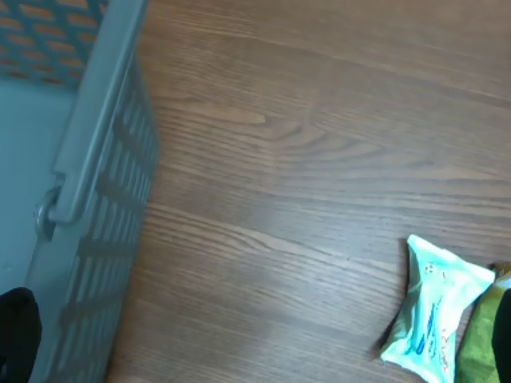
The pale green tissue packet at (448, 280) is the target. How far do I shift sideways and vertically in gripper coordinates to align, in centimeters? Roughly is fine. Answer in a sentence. The sideways and vertical offset from the gripper's axis to the pale green tissue packet at (448, 280) is 18 centimeters to the right and 21 centimeters down.
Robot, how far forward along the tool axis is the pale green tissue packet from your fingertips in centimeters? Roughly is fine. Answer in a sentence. Projected onto the approach axis, the distance from the fingertips to the pale green tissue packet comes to 24 centimeters.
